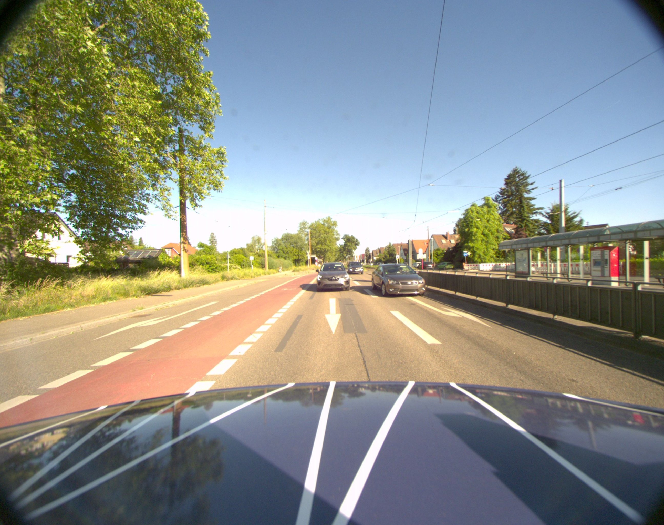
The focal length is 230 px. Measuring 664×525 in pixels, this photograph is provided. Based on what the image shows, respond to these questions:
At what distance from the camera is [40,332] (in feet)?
19.6

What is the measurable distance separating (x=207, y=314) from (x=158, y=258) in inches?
1188

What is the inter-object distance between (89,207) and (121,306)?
6828 mm

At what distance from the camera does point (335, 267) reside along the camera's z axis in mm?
13769

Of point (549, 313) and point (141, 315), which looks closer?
point (549, 313)

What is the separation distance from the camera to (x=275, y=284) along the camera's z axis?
18307mm

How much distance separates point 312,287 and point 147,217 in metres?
9.61

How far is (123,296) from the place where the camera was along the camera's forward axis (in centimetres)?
1011

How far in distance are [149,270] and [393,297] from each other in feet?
82.2

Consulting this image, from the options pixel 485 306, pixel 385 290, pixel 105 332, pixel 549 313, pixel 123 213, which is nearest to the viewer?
pixel 549 313

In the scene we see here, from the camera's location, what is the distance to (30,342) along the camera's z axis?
5.28 metres

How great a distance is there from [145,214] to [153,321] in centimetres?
680

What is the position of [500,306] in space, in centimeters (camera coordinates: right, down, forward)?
(497, 122, 693)

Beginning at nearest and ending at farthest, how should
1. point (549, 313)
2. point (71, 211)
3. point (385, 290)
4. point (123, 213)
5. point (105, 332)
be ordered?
point (549, 313) → point (105, 332) → point (385, 290) → point (123, 213) → point (71, 211)

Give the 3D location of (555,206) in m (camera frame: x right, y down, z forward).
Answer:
(44.44, -11.68, 46.63)

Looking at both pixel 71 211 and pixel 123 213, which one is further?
pixel 71 211

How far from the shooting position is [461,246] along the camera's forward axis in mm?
46653

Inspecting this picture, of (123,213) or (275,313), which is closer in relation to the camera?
(275,313)

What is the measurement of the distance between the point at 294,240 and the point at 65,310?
56342 millimetres

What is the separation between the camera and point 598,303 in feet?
14.4

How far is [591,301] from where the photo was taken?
4517 millimetres

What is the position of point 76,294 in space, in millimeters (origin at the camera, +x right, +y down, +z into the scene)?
(-10260, 1154, 9321)

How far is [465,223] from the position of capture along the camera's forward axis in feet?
133
